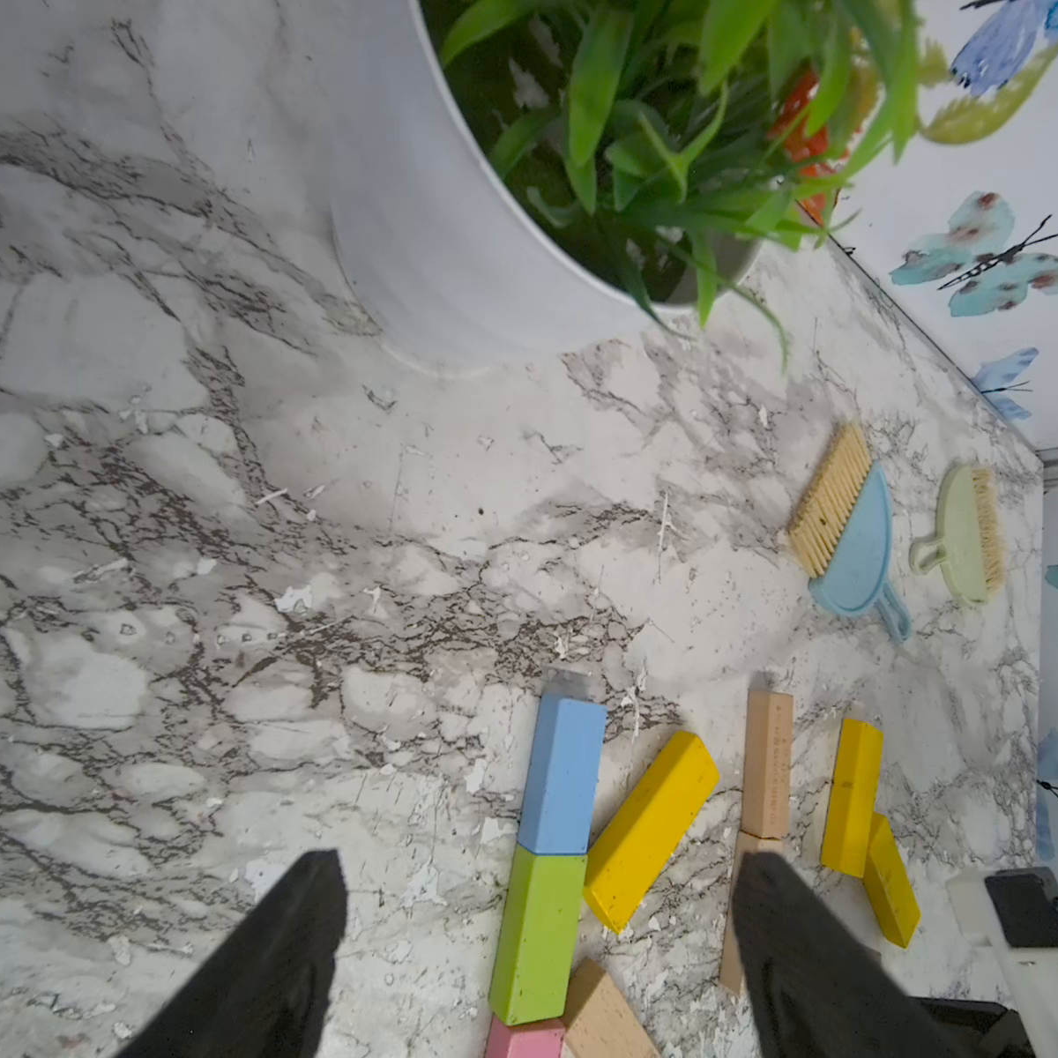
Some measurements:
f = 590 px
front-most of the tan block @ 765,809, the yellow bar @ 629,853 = The yellow bar.
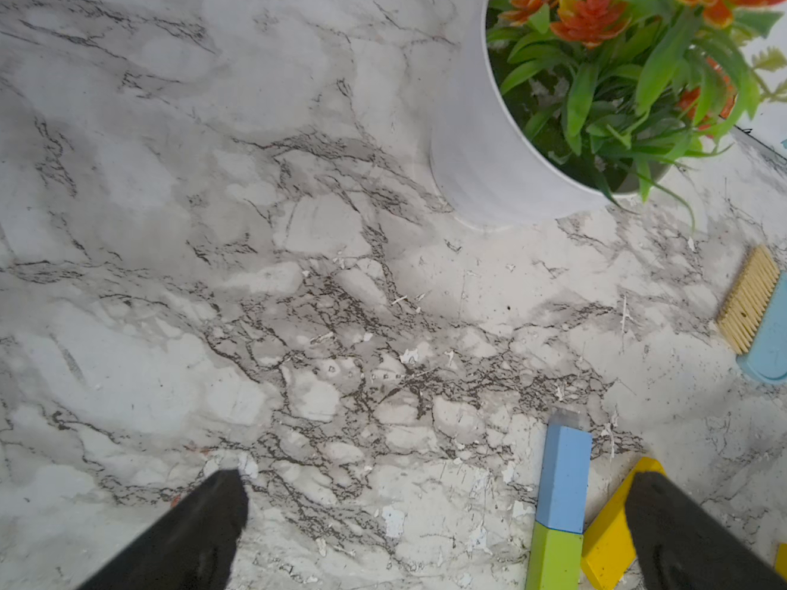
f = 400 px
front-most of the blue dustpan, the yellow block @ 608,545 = The yellow block.
